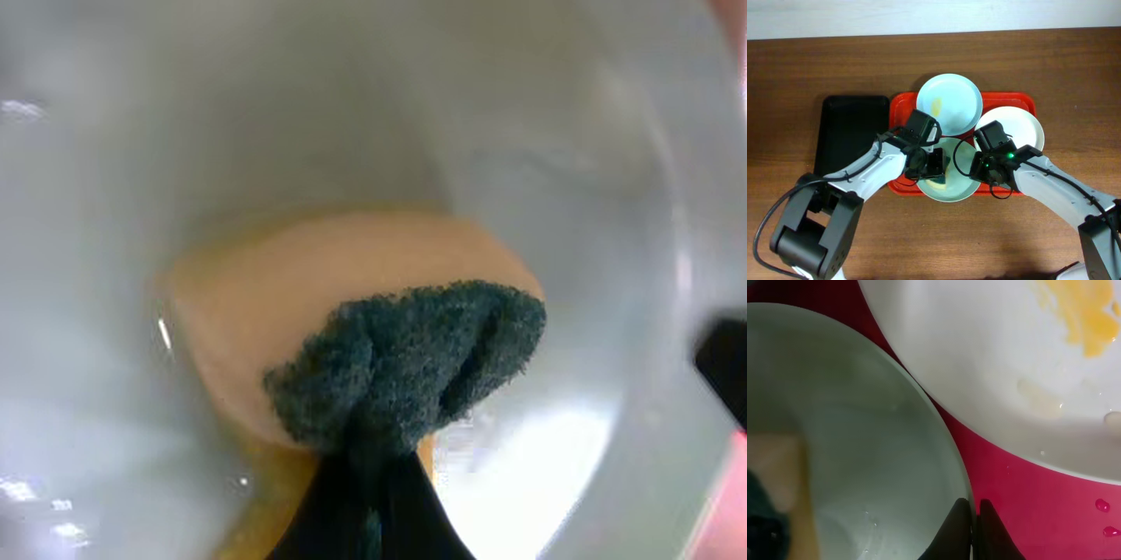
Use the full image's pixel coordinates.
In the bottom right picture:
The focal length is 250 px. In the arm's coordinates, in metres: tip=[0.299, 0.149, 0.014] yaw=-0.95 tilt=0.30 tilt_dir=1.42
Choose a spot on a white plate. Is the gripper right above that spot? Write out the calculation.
White plate: pixel (1038, 372)
Spot straight below the gripper: (982, 485)
Offset right in the image ≈ 0.021 m
Offset up in the image ≈ 0.051 m
Image right, in the arm's axes = (cos(yaw), sin(yaw)) = (cos(-0.95), sin(-0.95)) = (0.582, -0.813)
Image up, in the arm's axes = (-sin(yaw), cos(yaw)) = (0.813, 0.582)
Move = offset right * image right + offset up * image up = 0.021 * (0.582, -0.813) + 0.051 * (0.813, 0.582) = (0.054, 0.013) m
Target = tip + move = (0.299, 0.149) + (0.054, 0.013) = (0.353, 0.162) m
Distance to move = sqrt(0.054^2 + 0.013^2) = 0.056 m
Lined up (within 0.02 m)? 0.056 >= 0.02, so no
